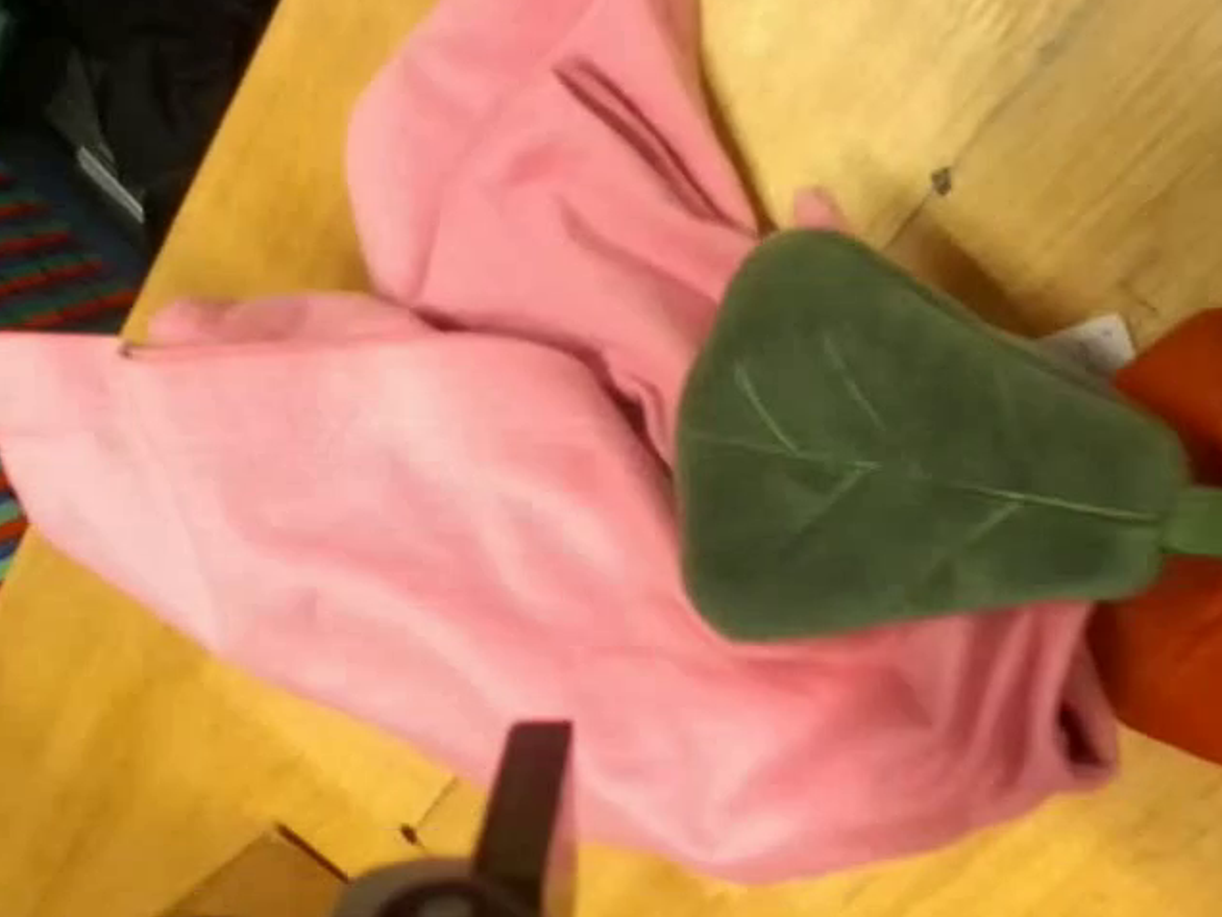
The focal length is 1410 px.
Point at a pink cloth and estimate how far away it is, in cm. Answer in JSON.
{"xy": [356, 475], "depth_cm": 25.7}
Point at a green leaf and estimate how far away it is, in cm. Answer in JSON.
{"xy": [921, 479], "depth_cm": 21.2}
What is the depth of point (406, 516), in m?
0.259
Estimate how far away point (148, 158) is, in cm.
131.1
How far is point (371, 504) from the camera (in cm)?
25.8
